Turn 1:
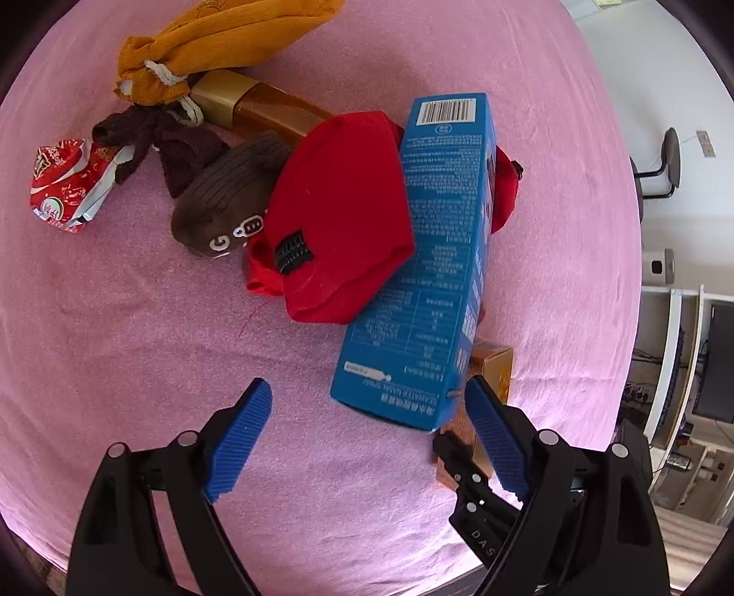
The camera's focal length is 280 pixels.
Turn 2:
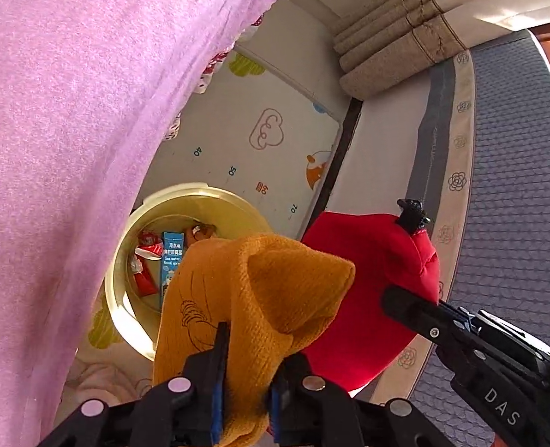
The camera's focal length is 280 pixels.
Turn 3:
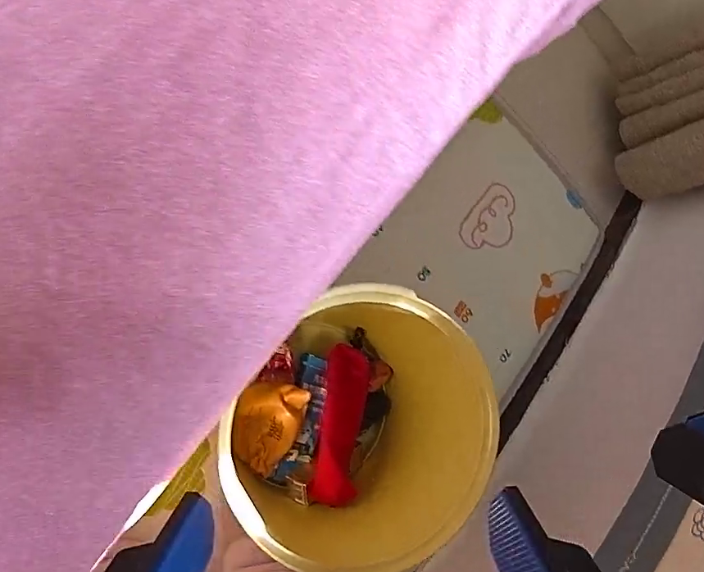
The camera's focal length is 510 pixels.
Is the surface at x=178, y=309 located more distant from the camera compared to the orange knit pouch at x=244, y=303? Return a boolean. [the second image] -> True
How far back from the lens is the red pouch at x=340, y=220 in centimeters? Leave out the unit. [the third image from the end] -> 8.5
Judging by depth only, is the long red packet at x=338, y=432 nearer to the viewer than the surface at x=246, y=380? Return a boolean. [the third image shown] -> False
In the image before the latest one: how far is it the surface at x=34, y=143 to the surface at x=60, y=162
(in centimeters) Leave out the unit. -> 2.2
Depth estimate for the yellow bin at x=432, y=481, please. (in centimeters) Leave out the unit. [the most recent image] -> 54.6
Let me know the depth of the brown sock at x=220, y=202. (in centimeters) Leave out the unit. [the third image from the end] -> 11.7
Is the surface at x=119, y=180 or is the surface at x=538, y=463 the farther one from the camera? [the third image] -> surface at x=538, y=463
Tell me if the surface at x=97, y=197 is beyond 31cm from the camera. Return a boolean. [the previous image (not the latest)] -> False
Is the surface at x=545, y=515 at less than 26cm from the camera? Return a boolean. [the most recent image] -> False
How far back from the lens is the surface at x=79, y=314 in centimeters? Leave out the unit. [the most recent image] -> 15.9
